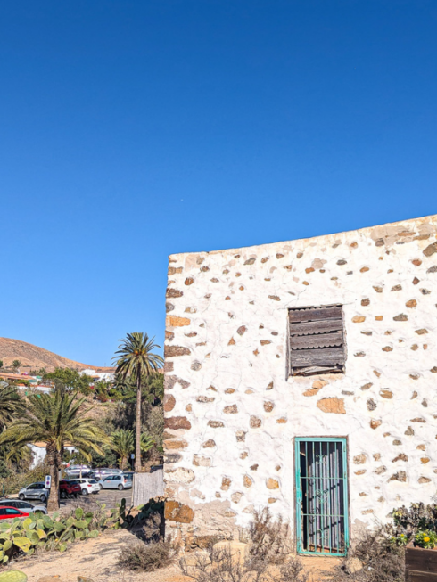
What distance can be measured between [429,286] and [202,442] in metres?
3.56

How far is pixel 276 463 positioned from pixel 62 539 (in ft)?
14.5

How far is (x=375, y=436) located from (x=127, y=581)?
11.1 ft

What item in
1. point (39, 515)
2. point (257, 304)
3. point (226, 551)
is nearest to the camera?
point (226, 551)

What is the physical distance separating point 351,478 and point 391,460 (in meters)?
0.53

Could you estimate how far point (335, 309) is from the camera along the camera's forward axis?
6829 millimetres

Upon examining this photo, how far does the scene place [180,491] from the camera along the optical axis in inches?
279

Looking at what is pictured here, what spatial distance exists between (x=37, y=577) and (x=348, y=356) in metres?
4.95

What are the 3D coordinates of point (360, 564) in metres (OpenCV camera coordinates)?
(1.56, 3.00, 5.57)

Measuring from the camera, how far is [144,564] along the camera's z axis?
6451 millimetres

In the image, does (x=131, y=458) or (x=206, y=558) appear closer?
(x=206, y=558)

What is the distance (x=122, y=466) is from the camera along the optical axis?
35344 mm

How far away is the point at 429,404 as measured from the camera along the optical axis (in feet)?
20.0

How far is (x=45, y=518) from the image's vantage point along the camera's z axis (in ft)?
28.1

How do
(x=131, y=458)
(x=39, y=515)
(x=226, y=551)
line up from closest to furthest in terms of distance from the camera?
1. (x=226, y=551)
2. (x=39, y=515)
3. (x=131, y=458)

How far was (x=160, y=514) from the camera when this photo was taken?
9.04 m

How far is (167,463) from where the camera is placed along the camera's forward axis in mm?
7249

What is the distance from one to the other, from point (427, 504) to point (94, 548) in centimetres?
514

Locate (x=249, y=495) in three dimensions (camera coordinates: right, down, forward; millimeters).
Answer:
(403, 2683, 6734)

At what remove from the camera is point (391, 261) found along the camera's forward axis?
6.66 metres

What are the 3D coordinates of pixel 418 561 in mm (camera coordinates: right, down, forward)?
(1579, 2138, 3999)

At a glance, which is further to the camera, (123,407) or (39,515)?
(123,407)

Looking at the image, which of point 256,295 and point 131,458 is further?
point 131,458
